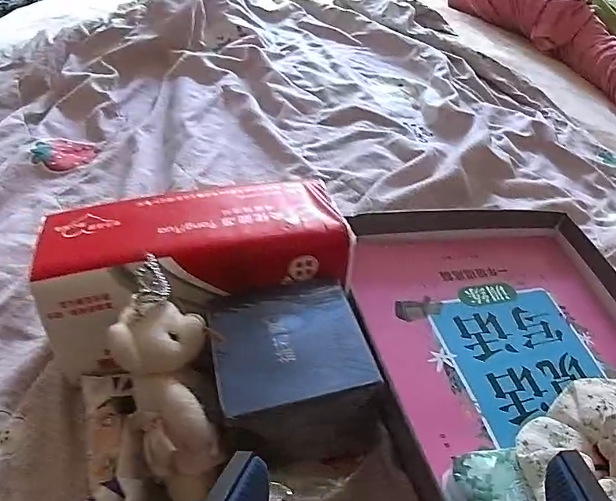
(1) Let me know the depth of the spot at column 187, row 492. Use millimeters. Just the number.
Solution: 198
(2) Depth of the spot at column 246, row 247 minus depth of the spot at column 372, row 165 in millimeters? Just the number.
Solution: -208
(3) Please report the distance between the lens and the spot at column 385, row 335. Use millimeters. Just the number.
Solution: 300
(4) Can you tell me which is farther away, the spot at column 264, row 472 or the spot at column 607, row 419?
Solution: spot at column 607, row 419
